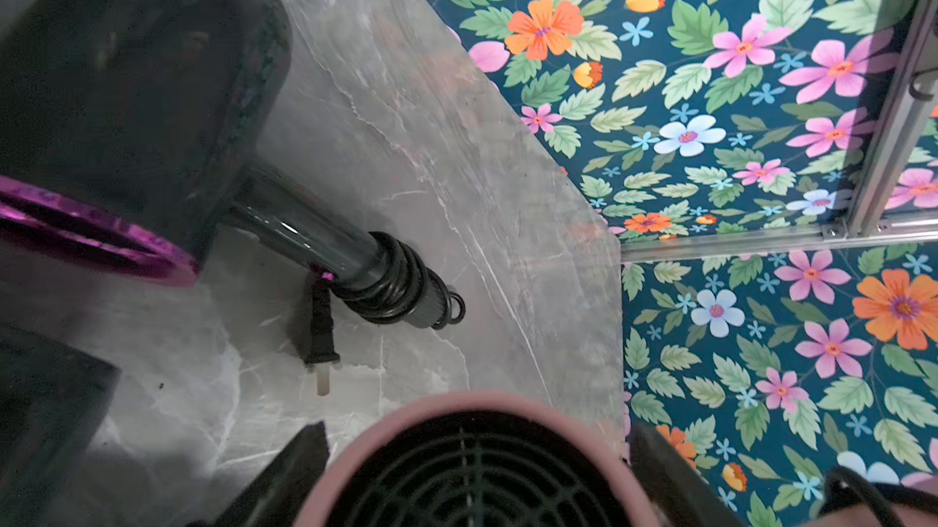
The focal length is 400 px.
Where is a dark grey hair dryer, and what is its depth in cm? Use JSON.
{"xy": [98, 126], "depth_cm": 11.4}
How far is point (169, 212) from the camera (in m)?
0.128
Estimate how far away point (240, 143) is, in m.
0.161
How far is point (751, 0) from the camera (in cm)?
36.7
